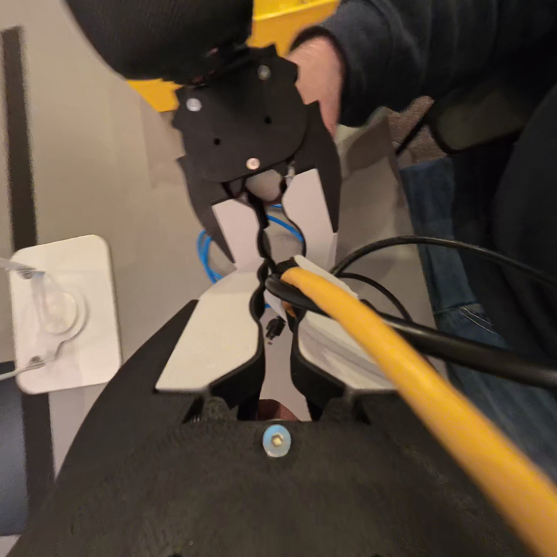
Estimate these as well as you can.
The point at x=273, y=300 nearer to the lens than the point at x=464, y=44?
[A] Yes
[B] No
[A]
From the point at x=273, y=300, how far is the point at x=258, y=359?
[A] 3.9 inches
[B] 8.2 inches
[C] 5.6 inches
[A]
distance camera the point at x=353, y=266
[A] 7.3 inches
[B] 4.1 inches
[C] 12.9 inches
[C]
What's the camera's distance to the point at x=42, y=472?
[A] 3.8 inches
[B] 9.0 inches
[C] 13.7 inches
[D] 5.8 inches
[C]
